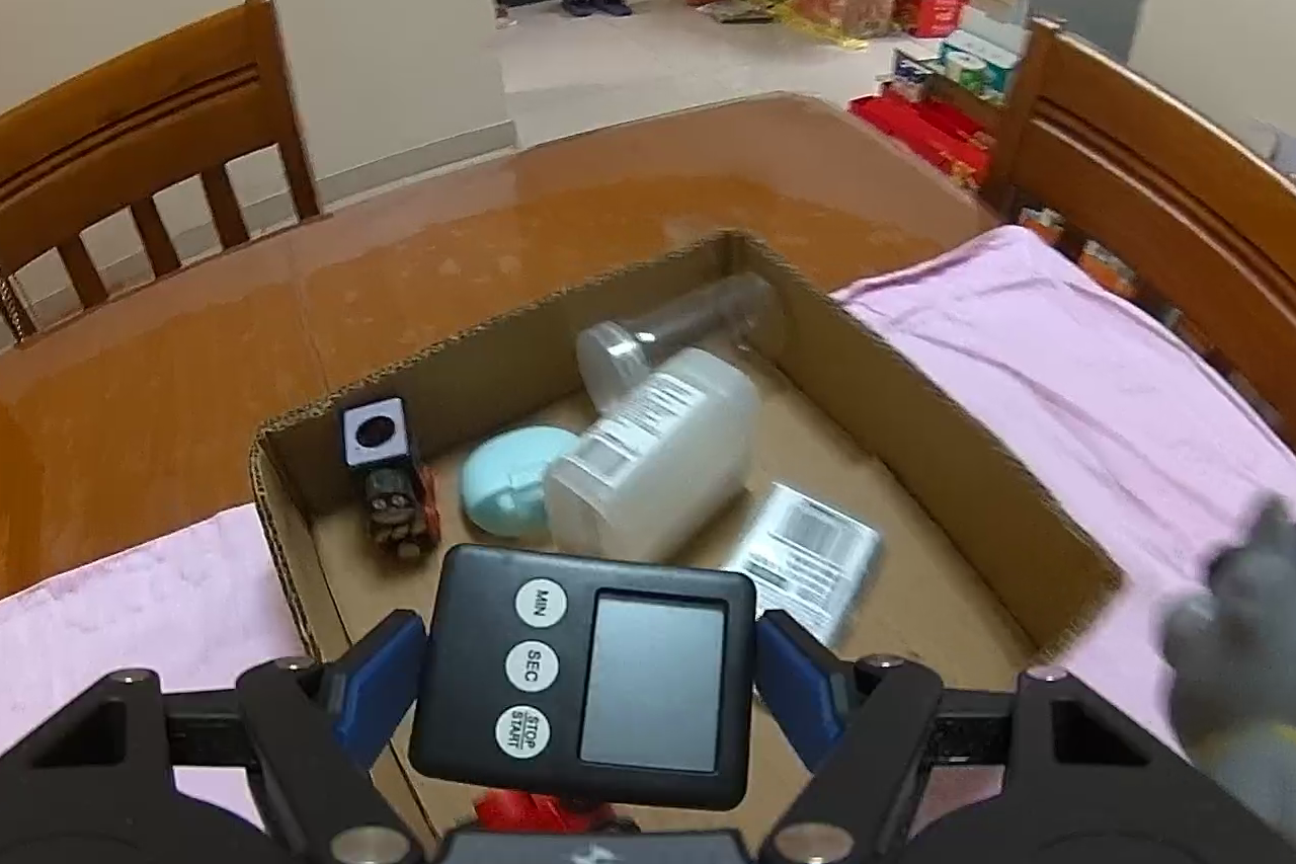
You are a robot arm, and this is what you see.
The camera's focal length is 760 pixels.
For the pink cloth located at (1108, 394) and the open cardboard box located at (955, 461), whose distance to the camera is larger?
the pink cloth

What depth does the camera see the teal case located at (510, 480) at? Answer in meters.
0.310m

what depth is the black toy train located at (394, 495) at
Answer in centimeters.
28.5cm

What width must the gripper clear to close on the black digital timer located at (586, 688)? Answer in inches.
2.5in

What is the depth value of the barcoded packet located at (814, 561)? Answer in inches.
11.1in

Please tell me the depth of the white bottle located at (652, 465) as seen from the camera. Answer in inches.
10.4in

